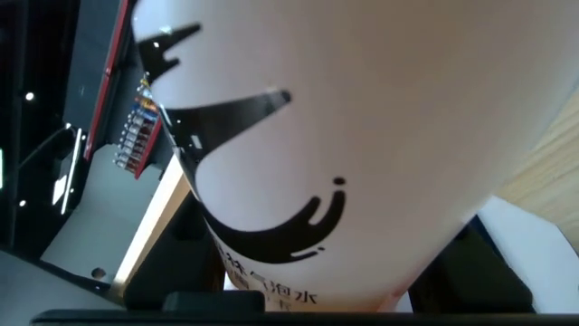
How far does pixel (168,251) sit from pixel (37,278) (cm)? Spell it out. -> Fifty-six centimetres.
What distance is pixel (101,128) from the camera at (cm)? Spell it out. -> Two hundred nineteen centimetres.
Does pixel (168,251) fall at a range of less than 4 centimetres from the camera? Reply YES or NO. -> NO.
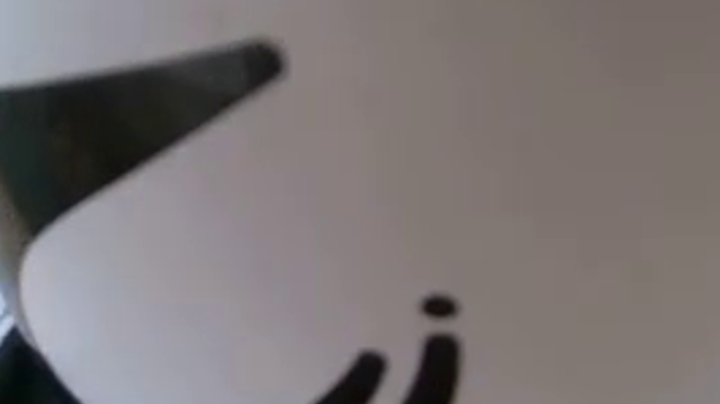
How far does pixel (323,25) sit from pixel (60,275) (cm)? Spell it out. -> Three centimetres.
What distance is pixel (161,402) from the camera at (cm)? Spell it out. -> Six centimetres.
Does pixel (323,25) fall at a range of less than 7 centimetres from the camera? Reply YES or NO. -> YES.
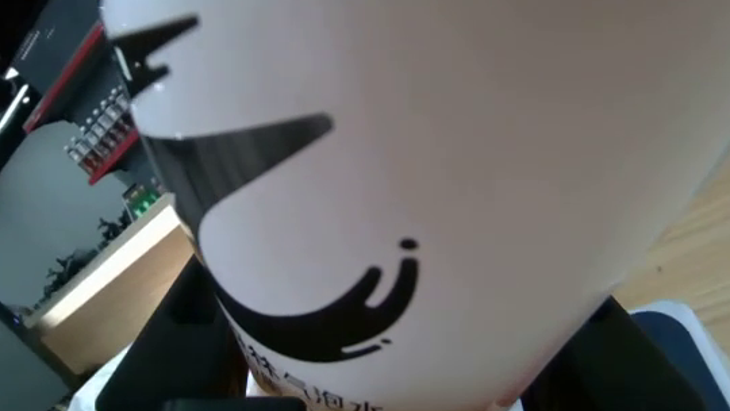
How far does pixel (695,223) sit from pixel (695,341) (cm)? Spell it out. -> Fourteen centimetres.
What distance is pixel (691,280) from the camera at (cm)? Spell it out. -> Twenty-three centimetres.
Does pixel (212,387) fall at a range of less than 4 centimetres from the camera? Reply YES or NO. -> NO.
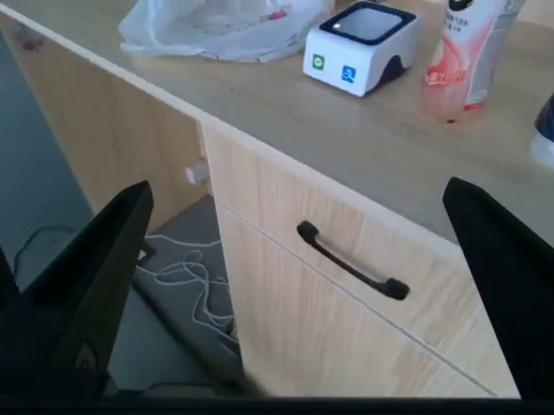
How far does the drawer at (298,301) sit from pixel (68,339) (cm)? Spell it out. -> Fifty-two centimetres.
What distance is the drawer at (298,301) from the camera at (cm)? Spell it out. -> Fifty-seven centimetres.
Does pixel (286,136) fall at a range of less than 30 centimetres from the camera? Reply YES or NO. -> NO.
